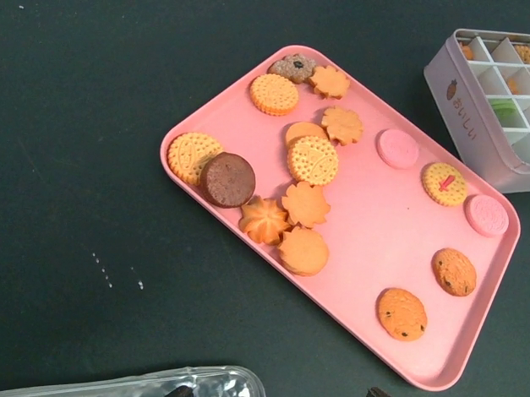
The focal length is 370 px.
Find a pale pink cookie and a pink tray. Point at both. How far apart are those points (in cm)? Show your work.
Pale pink cookie: at (487, 217), depth ≈ 36.2 cm
Pink tray: at (388, 227), depth ≈ 33.5 cm
Offset across the image ≈ 10.7 cm
Depth offset = 36.2 − 33.5 = 2.7 cm
Total distance = √(offset across the image² + depth offset²) = √(10.7² + 2.7²) = 11.0 cm
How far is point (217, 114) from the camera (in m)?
0.340
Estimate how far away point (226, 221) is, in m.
0.286
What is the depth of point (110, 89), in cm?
32.7
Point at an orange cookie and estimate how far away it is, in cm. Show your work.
Location: (273, 90)
Opposite edges: (250, 94), (297, 94)
Span in pixels = 297 − 250 = 47 px
Actual span ≈ 4.7 cm
Depth = focal length × actual span / span in pixels = 370 × 4.7 / 47 = 37.0 cm
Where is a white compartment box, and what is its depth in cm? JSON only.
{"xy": [505, 141], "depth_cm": 35.1}
